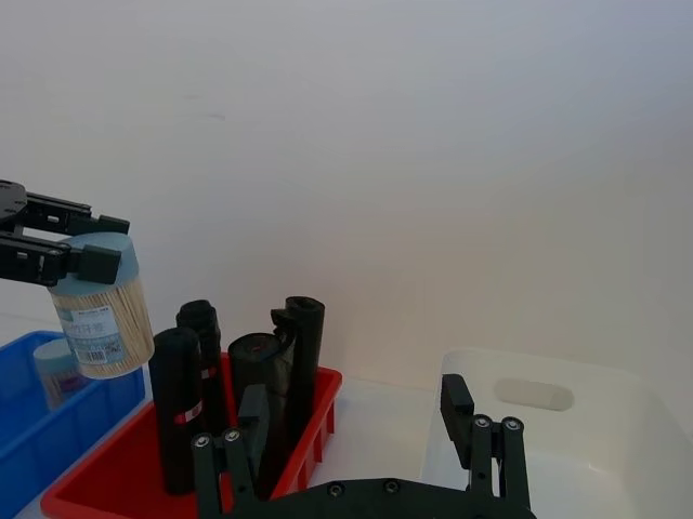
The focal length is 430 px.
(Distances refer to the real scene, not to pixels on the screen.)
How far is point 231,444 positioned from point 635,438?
410 mm

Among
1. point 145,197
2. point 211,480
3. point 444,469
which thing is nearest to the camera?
point 211,480

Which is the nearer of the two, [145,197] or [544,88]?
[544,88]

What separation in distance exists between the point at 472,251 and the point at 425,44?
0.764ft

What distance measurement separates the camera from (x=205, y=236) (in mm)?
600

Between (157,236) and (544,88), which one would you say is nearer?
(544,88)

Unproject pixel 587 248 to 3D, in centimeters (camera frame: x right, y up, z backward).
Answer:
(26.4, 1.3, -46.2)

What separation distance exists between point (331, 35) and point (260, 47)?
8.9 cm

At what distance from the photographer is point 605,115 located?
420 mm

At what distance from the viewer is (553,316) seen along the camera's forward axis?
0.49 meters

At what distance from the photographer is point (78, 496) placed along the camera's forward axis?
0.34 meters

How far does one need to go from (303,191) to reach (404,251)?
0.15 metres

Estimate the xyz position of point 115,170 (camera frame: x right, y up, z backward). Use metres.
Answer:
(-0.330, 0.129, -0.608)

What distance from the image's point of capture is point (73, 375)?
49.8 centimetres

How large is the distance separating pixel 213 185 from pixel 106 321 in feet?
1.16

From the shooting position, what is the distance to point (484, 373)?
44.5 centimetres

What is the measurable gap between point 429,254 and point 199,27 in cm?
39.1

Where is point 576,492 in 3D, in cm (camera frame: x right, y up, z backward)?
(22.1, -22.2, -40.2)

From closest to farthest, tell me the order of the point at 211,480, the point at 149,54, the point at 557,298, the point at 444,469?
the point at 211,480
the point at 444,469
the point at 557,298
the point at 149,54

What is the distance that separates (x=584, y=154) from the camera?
1.430ft

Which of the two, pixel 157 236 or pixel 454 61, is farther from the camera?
pixel 157 236

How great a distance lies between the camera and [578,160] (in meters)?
0.44

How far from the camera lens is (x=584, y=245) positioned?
0.46 m
